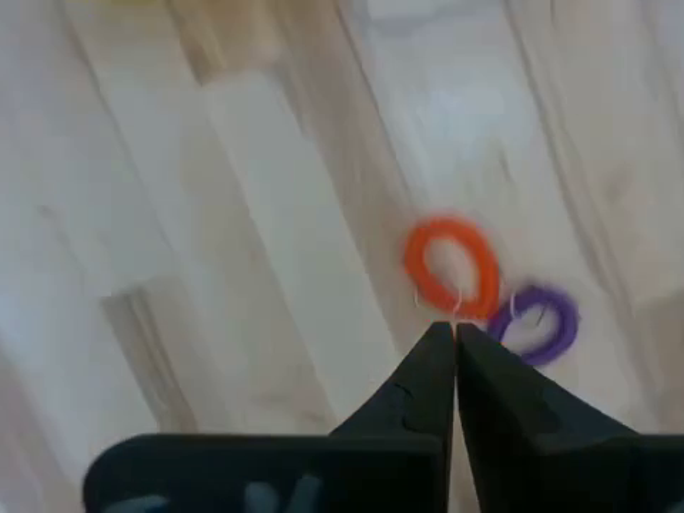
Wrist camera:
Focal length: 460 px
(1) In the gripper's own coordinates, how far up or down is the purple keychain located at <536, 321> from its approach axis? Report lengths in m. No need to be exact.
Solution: down 0.06 meters
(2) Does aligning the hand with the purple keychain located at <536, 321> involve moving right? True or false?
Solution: true
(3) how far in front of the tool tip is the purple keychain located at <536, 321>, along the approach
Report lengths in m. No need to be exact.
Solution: about 0.12 meters
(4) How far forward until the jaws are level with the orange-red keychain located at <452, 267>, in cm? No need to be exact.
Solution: about 13 centimeters
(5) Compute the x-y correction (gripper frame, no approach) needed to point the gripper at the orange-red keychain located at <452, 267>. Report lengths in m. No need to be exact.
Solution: right 0.01 meters / down 0.03 meters
